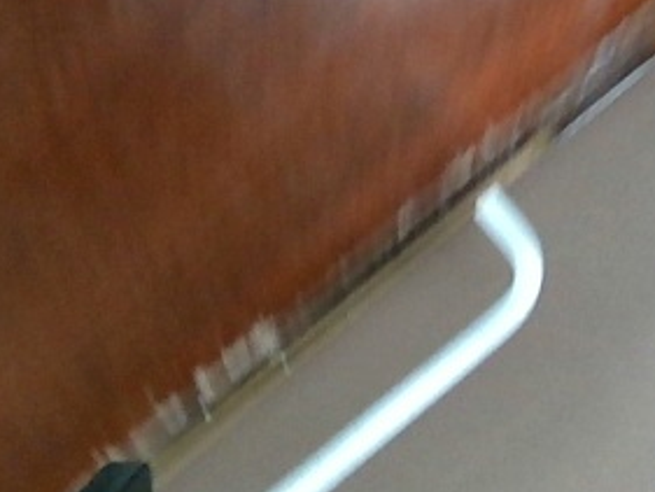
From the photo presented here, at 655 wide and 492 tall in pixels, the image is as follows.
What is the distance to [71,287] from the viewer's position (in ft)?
0.652

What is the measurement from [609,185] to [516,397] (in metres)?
0.099

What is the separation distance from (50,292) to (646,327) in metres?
0.257

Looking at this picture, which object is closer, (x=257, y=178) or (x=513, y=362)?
(x=257, y=178)

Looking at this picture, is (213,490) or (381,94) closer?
(381,94)

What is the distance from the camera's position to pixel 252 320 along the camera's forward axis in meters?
0.189

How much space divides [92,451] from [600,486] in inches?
9.81

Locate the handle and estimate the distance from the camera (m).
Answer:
[420, 397], 0.394 m

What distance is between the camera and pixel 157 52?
19.1 centimetres

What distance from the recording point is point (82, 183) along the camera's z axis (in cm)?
19.6

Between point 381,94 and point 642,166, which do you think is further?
point 642,166

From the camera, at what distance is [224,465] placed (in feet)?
1.371

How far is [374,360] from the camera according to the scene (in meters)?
0.399

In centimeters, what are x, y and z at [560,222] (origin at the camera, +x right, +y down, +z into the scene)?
(9.9, -1.0, 37.6)

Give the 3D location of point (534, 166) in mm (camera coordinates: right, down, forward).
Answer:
(89, -34, 377)

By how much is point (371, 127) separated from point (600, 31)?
4.9 cm

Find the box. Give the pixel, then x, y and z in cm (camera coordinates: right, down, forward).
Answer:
[71, 22], at (-5.3, -4.7, 19.5)

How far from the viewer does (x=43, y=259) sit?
0.656ft

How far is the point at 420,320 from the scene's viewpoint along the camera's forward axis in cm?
39.3
